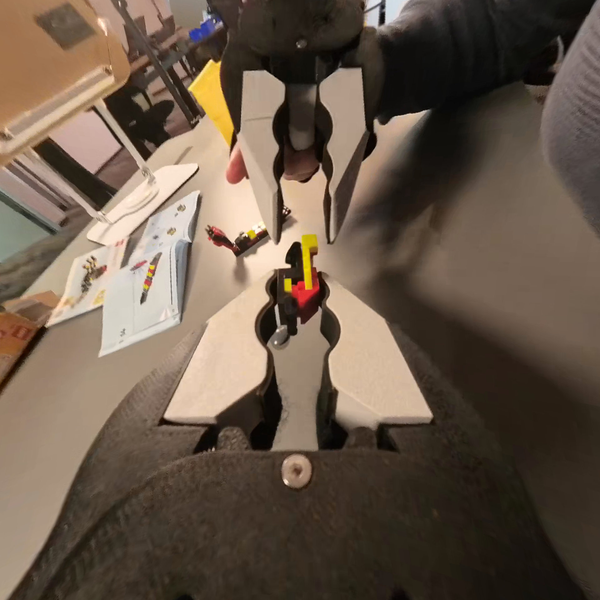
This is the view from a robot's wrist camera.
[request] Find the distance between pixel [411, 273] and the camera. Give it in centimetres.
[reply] 18.8 centimetres
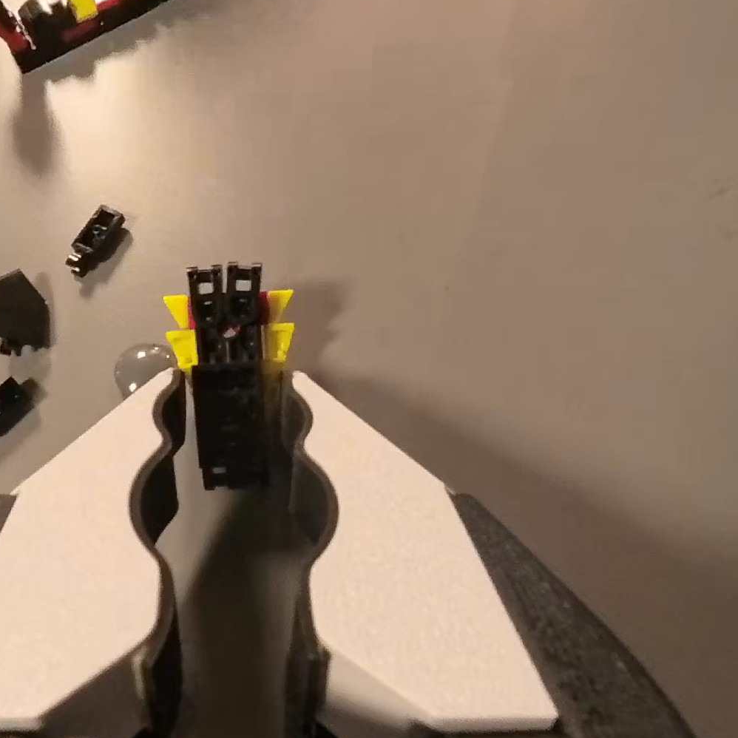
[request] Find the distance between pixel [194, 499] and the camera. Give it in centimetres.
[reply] 14.2 centimetres
